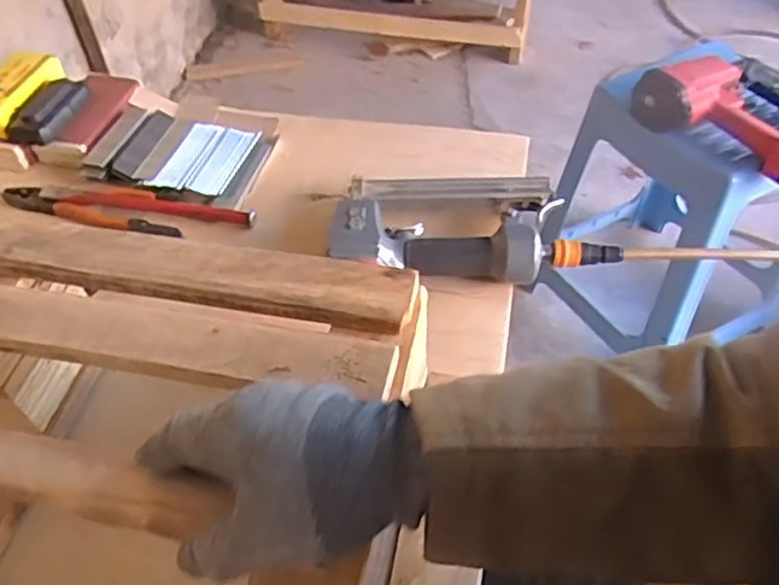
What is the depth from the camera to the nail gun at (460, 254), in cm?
67.8
